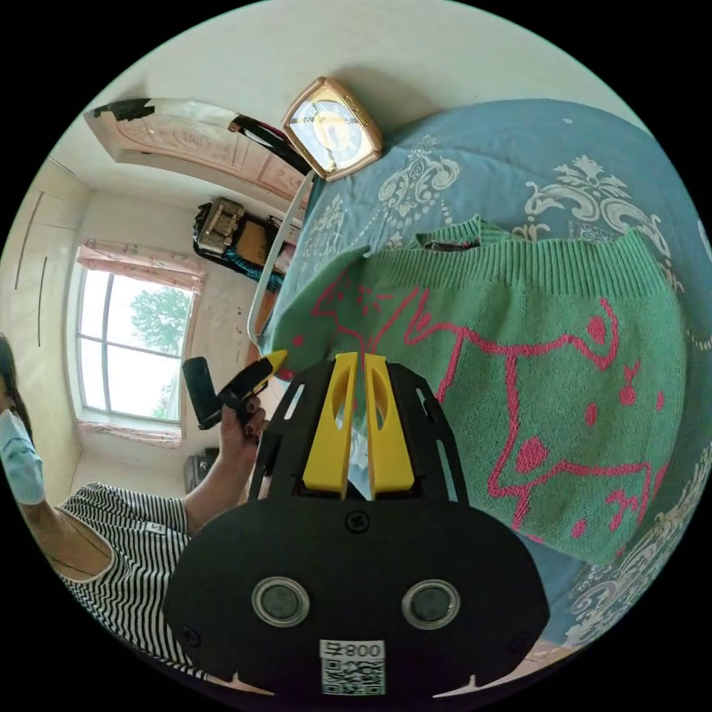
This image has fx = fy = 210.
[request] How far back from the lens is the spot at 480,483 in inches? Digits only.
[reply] 7.6
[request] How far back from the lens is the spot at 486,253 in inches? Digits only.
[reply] 10.3
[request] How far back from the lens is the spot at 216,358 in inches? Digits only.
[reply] 120.8
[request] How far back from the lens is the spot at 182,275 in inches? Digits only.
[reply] 88.3
